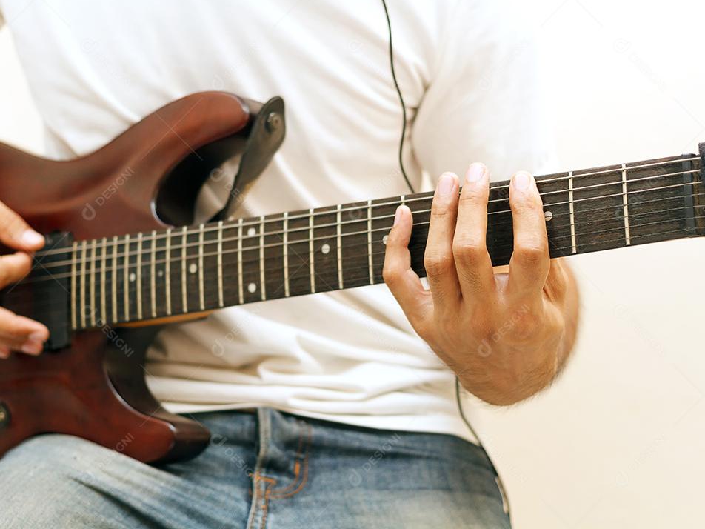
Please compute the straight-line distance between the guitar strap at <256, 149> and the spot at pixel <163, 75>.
Around 13.0 centimeters, point to point.
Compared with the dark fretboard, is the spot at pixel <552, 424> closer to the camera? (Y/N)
N
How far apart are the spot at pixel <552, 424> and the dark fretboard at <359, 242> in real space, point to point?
About 46.8 centimeters, straight-line.
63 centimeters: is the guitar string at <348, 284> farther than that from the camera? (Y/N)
Y
